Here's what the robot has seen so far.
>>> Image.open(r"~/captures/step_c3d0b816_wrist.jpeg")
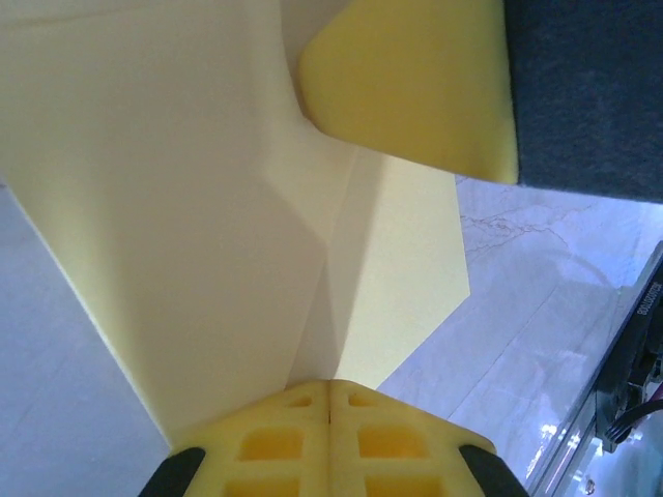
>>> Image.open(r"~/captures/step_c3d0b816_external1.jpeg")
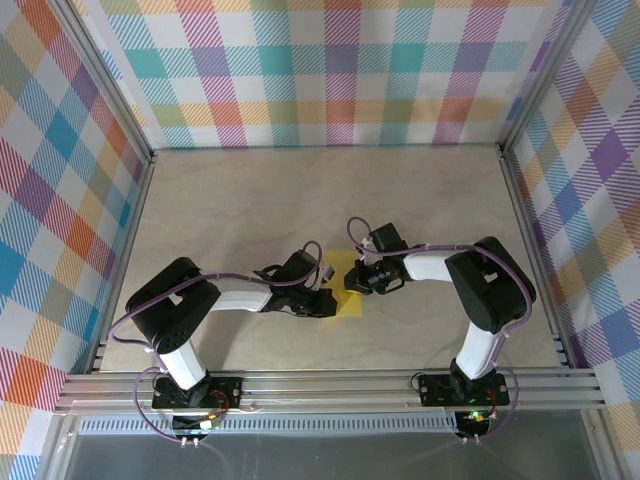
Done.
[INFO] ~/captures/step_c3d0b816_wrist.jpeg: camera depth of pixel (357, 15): 5.8 centimetres
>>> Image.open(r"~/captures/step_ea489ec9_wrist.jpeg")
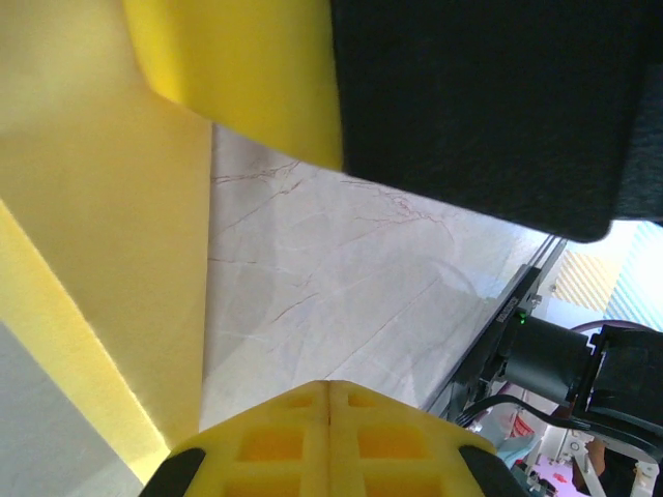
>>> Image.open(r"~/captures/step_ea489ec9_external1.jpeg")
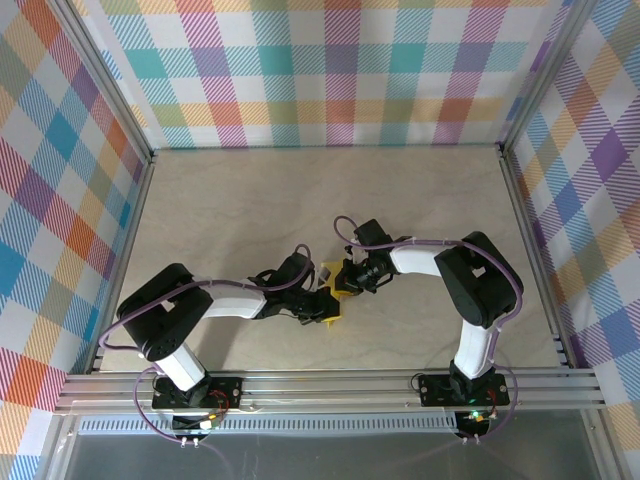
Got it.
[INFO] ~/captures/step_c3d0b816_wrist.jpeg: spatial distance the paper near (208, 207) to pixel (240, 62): 2.5 centimetres
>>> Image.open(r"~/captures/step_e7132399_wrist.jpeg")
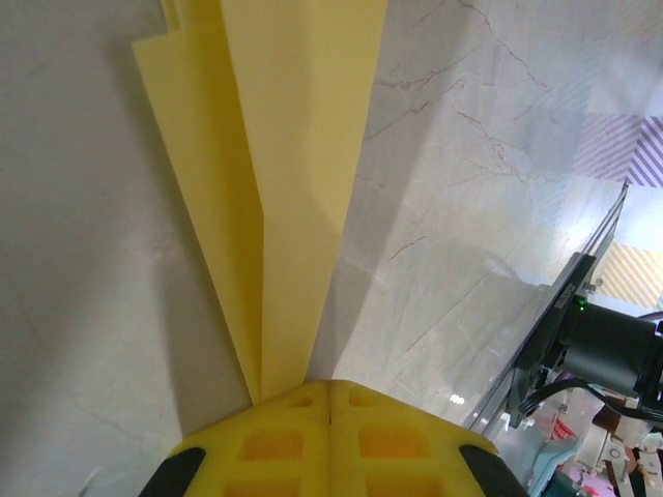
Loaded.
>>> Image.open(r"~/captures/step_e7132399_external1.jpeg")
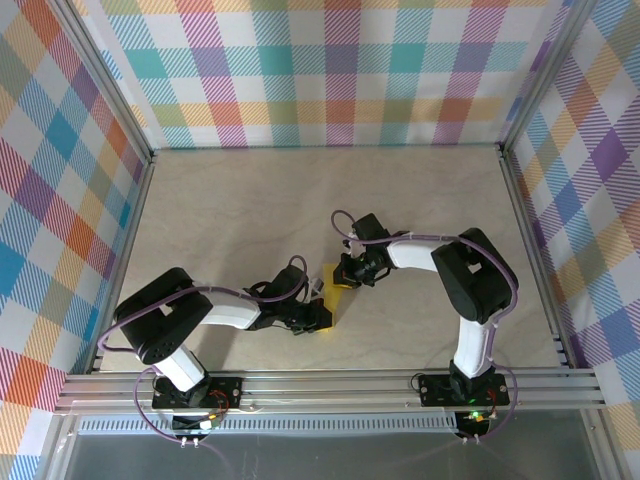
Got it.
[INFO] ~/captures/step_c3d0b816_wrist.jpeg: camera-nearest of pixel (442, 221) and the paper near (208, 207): the paper near (208, 207)
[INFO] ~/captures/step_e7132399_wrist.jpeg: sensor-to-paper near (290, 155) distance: 6.2 centimetres
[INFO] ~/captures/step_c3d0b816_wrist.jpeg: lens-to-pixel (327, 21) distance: 7.9 centimetres
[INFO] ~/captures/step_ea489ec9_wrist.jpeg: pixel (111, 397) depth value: 7.7 centimetres
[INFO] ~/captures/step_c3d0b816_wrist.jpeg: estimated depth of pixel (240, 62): 6.9 centimetres
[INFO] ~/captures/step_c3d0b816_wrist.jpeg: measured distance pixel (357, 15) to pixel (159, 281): 5.0 centimetres
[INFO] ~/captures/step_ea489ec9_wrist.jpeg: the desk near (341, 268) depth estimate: 13.0 centimetres
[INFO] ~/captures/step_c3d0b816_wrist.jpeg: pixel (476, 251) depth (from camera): 13.1 centimetres
